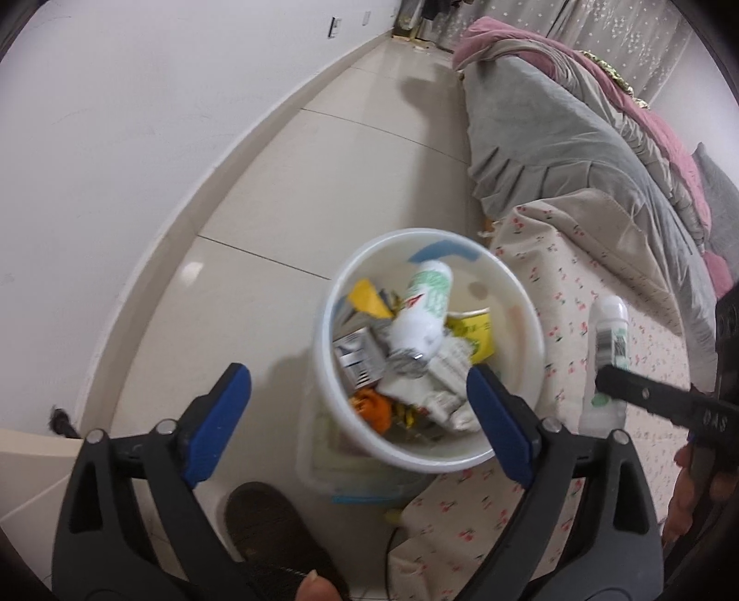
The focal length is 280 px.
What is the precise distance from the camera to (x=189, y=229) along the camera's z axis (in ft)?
1.585

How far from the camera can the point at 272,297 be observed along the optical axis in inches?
19.71

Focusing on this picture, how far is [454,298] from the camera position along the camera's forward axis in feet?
0.940

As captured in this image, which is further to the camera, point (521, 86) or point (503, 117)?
point (503, 117)

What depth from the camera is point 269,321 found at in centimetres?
48.1

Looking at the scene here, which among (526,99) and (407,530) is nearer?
(407,530)

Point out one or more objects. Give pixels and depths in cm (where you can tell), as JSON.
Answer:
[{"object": "white wall", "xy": [114, 138]}, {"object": "white bin", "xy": [521, 295], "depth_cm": 21.6}, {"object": "white-and-green bottle", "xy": [422, 312], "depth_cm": 19.5}, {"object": "tiled floor", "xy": [300, 194], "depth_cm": 61.9}, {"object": "dark slipper", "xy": [273, 532]}]

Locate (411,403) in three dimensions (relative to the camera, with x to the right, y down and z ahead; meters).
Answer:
(0.039, 0.082, 0.195)

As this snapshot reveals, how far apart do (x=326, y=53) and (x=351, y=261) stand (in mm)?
1005

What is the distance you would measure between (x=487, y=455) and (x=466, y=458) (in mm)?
18

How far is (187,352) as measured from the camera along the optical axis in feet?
1.386

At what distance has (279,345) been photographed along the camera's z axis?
0.467 m

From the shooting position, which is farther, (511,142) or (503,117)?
(503,117)

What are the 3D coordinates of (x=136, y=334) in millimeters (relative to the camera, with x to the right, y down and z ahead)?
(-396, 77, 389)

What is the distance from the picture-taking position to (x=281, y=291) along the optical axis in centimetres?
51.0

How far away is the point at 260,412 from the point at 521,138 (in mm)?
694

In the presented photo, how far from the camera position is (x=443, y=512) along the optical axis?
0.649 feet

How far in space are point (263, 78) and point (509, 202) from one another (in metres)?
0.601
